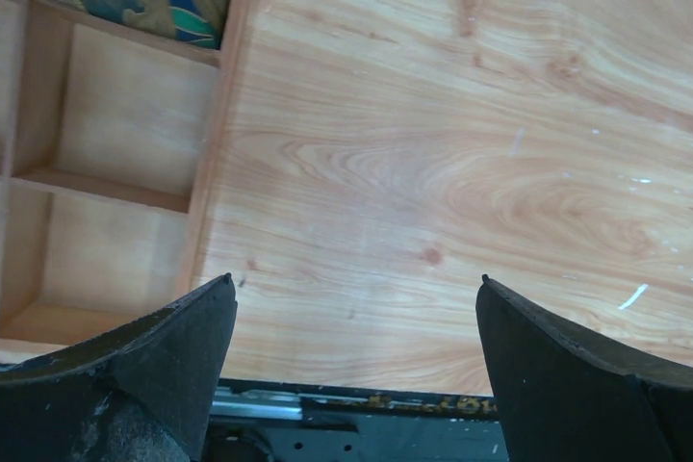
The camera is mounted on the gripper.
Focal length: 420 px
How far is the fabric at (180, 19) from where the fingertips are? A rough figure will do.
Around 5 inches.
